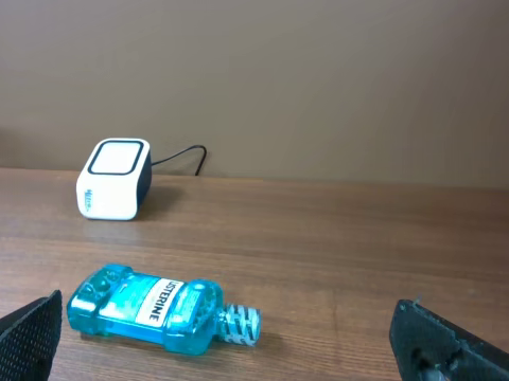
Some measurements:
camera to the white barcode scanner seen at <115, 179> distance pls
Report lengths in m. Format: JSON
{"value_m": 0.483}
tool tip to the blue bottle seen at <169, 312>, distance please
Report lengths in m. Format: JSON
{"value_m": 0.202}
Looking at the gripper, is the white barcode scanner seen at <115, 179> off to its left or its right? Format: JSON
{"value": "left"}
